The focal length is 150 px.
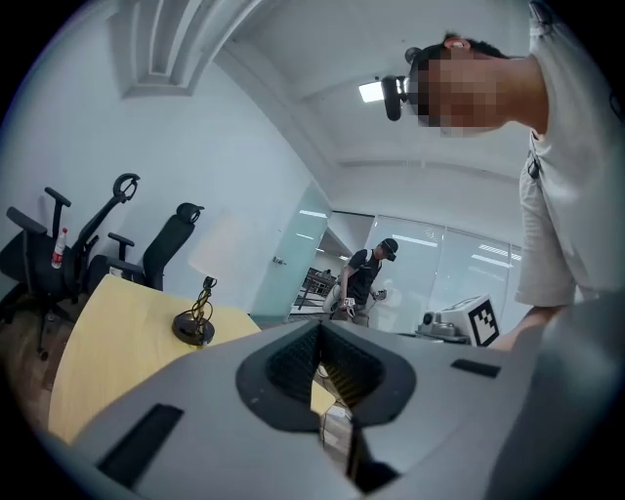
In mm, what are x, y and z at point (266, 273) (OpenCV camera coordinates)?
(-672, 337, 1974)

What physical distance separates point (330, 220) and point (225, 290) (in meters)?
2.35

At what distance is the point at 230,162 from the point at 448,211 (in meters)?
2.94

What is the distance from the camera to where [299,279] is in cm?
256.5

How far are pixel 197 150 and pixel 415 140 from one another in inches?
110.63

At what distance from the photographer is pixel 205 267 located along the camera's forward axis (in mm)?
299

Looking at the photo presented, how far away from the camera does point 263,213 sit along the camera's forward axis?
173.7 centimetres

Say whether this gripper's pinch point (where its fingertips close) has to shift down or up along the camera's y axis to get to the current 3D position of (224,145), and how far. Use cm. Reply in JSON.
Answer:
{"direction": "up", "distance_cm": 109.5}

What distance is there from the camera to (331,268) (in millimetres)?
4063

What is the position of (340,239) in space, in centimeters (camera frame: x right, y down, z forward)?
(64.8, -25.2, 368.2)

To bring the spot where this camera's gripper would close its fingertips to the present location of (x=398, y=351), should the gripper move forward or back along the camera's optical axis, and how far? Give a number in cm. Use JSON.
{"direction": "back", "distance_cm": 5.1}

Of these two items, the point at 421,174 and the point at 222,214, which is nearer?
the point at 222,214

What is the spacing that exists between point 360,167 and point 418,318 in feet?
9.45

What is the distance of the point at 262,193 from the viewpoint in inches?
65.21

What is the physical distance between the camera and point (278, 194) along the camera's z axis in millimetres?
1850

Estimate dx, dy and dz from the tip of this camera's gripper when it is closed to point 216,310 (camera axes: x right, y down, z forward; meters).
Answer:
(-0.426, 0.204, 0.426)

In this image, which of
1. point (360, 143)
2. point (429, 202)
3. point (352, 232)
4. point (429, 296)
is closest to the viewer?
point (429, 296)

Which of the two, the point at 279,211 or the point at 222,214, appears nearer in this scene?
the point at 222,214

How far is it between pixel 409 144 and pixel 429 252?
1.72 meters

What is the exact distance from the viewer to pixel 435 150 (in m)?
1.63

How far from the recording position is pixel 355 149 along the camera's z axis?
2440mm

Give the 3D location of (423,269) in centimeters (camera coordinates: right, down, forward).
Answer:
(145.9, 26.0, 171.6)

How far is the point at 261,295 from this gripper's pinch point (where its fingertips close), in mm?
2101

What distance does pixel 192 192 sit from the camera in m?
1.08

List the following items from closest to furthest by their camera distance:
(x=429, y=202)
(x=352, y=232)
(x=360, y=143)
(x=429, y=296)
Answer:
1. (x=429, y=296)
2. (x=429, y=202)
3. (x=360, y=143)
4. (x=352, y=232)

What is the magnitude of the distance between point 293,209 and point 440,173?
8.546 ft

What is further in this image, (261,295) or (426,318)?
(261,295)
